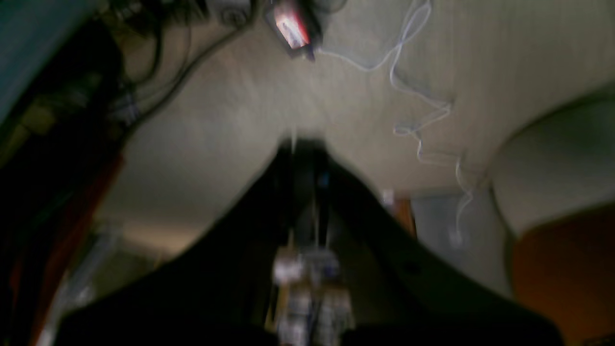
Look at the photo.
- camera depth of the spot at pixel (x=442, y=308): 0.049 m
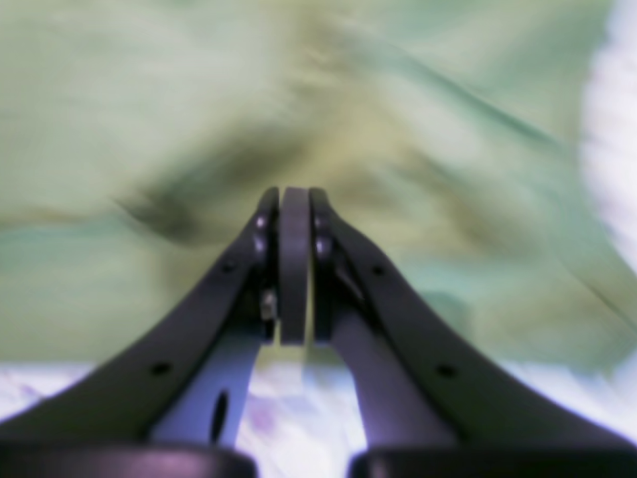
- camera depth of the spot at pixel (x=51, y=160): 0.212 m
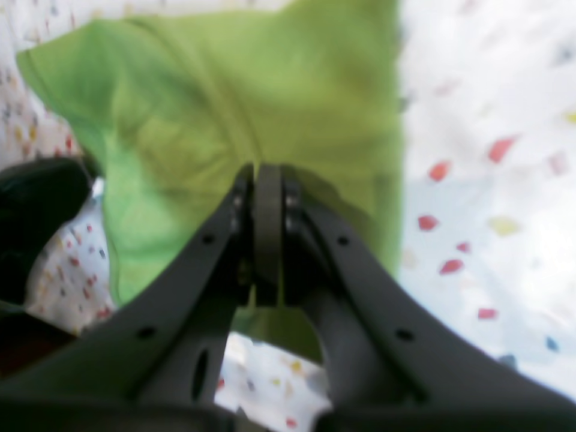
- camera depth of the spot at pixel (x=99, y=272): 0.303 m
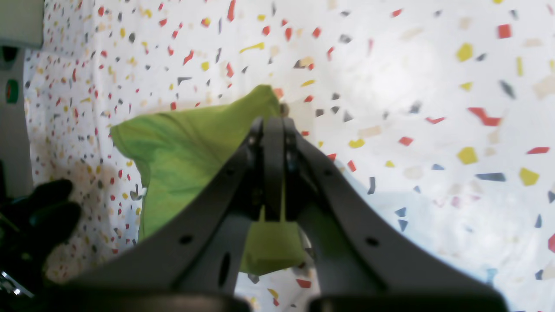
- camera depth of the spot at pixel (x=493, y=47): 0.157 m
